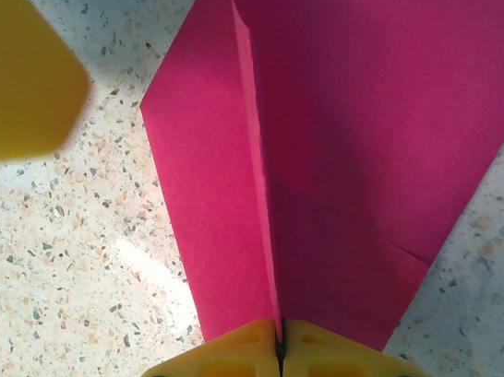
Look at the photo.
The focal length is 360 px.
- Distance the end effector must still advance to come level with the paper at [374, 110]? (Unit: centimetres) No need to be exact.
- 3 cm.
